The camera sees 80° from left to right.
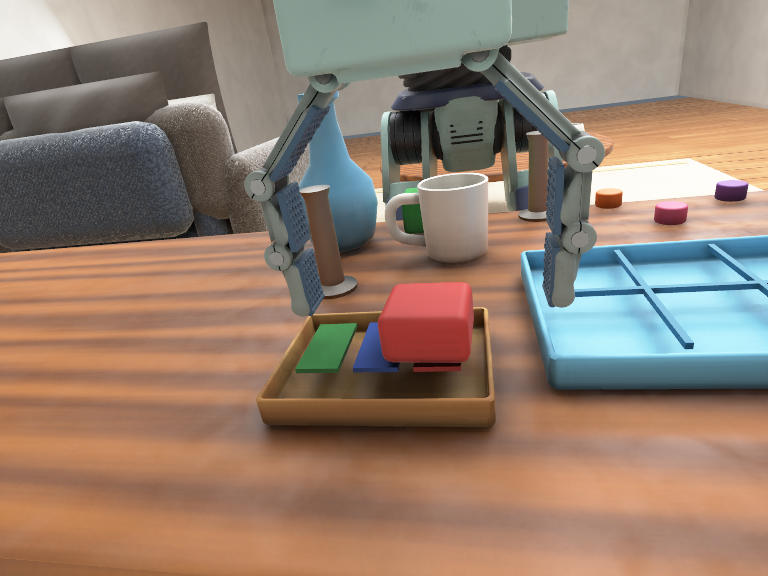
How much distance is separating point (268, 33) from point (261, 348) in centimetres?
904.2

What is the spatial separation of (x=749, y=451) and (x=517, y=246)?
0.280m

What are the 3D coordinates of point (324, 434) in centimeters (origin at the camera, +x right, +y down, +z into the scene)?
(-3.2, 7.9, 24.9)

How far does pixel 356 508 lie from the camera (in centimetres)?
20.3

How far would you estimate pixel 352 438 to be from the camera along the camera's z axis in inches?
9.59

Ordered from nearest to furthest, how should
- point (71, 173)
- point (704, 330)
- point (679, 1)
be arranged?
1. point (704, 330)
2. point (71, 173)
3. point (679, 1)

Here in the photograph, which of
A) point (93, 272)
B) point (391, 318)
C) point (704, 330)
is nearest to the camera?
point (391, 318)

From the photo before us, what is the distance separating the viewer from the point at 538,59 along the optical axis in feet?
24.586

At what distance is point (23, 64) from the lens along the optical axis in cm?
228.6

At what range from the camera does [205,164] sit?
180.7cm

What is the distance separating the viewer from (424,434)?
0.239m

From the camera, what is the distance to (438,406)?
0.235 meters

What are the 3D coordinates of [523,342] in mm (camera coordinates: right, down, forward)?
(92, 36, 303)

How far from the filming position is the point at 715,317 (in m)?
0.291

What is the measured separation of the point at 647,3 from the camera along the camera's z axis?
6.948 meters

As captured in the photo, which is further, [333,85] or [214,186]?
[214,186]

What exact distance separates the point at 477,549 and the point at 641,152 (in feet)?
15.263

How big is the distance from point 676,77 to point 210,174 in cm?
814.4

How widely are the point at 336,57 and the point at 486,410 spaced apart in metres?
0.177

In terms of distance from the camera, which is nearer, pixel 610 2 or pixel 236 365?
pixel 236 365

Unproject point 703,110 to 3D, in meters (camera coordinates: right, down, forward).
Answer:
(3.924, -2.180, 5.672)

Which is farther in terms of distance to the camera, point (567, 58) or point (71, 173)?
point (567, 58)

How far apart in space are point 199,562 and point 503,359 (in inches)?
7.59
